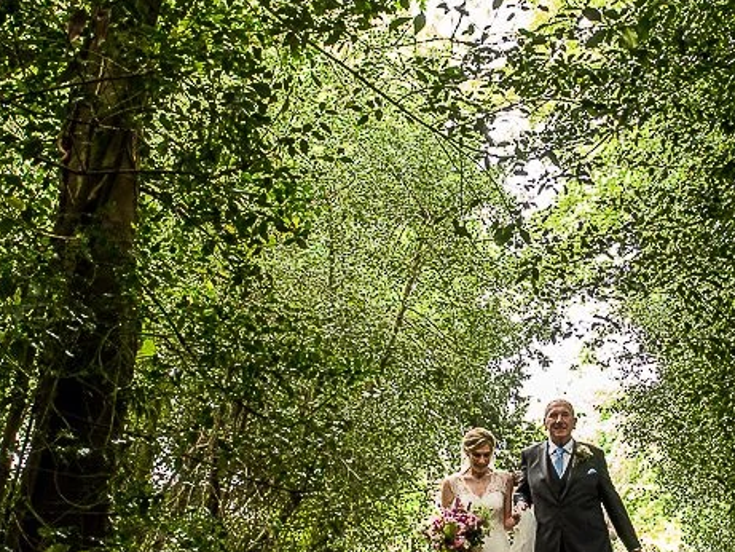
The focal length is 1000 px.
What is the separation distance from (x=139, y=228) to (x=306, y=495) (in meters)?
7.98

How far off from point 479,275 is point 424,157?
110 inches

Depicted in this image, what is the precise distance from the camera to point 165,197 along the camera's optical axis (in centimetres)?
568

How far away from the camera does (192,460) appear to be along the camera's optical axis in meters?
12.3

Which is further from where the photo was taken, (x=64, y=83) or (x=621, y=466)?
(x=621, y=466)

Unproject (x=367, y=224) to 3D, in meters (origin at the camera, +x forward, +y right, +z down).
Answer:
(15.34, 0.02, -0.80)

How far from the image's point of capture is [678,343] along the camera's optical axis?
9954mm

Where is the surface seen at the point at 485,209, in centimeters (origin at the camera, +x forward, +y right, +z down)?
(1679, 200, -112)

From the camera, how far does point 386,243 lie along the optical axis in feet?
53.1

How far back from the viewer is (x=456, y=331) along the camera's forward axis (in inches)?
674

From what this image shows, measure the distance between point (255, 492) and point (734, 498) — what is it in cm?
651

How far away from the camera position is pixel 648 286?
330 inches

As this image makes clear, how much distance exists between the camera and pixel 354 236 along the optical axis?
15.3 m

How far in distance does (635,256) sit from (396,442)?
781cm

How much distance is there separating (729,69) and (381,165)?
10.2m

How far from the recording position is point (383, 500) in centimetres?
1617

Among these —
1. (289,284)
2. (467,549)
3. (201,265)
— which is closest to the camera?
(201,265)

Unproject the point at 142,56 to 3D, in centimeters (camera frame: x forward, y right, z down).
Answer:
(530, -114, -113)

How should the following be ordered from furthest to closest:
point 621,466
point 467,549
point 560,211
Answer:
1. point 621,466
2. point 560,211
3. point 467,549

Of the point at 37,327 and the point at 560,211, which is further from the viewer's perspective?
the point at 560,211

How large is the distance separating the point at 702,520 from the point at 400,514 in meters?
7.84

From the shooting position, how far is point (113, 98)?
592 cm

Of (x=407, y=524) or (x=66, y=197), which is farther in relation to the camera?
(x=407, y=524)
